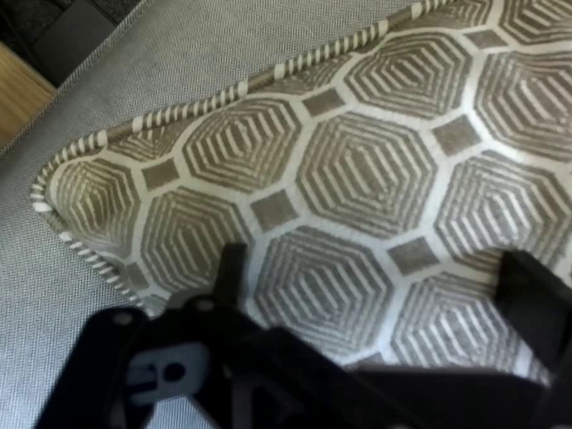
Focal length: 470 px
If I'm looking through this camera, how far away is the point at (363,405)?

about 7.5 cm

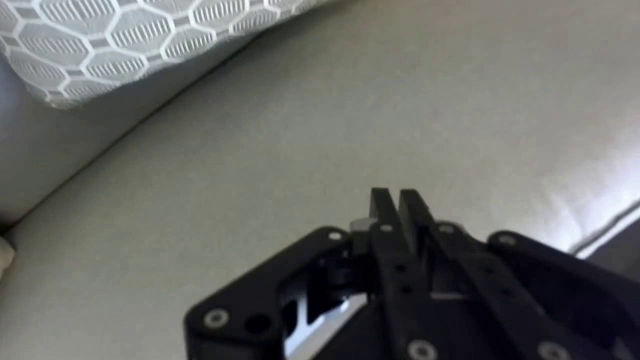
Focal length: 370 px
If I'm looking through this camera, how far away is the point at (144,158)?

about 44.6 cm

